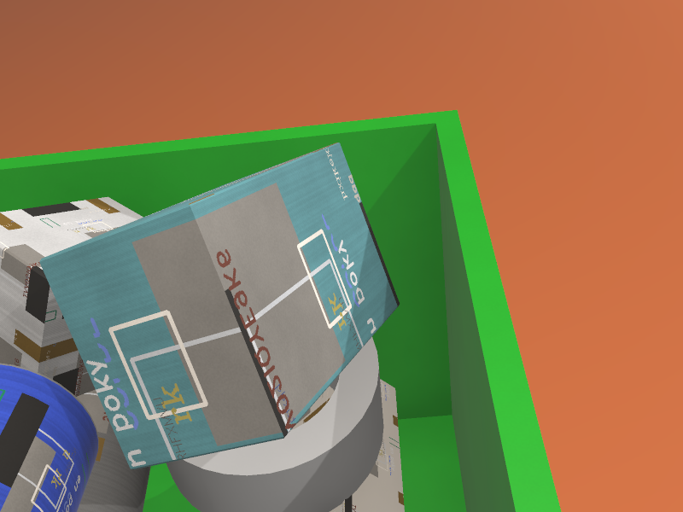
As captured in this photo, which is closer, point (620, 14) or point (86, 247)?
point (86, 247)

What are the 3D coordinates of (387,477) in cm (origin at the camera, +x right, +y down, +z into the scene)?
(2.4, 11.4, 42.1)

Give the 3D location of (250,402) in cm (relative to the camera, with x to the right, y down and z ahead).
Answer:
(-3.0, 4.8, 26.8)

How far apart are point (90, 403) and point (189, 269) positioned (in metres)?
0.16

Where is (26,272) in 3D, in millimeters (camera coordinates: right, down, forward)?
(-133, 7, 345)

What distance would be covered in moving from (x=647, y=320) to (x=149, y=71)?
761 mm

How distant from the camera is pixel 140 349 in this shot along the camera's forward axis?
27.8cm

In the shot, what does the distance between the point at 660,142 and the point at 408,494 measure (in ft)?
1.57

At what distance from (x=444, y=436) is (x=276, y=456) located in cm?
20.3

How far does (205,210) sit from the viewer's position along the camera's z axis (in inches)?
10.32

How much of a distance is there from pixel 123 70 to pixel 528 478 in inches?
39.53

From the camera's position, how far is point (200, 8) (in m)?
1.29

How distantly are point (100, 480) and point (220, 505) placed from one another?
2.18 inches

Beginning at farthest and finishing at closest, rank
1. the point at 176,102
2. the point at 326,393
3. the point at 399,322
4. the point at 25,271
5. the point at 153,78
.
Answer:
the point at 153,78 → the point at 176,102 → the point at 399,322 → the point at 326,393 → the point at 25,271

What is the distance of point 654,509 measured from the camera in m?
0.47

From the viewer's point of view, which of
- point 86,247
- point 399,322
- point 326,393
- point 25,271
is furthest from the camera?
point 399,322

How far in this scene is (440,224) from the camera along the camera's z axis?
17.89 inches

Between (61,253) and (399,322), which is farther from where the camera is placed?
(399,322)

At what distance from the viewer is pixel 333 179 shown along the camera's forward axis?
0.36 meters

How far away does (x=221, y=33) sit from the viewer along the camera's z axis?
1190 millimetres

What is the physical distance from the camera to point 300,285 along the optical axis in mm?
305

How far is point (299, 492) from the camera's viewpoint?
0.36m

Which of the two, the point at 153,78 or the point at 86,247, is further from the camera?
the point at 153,78
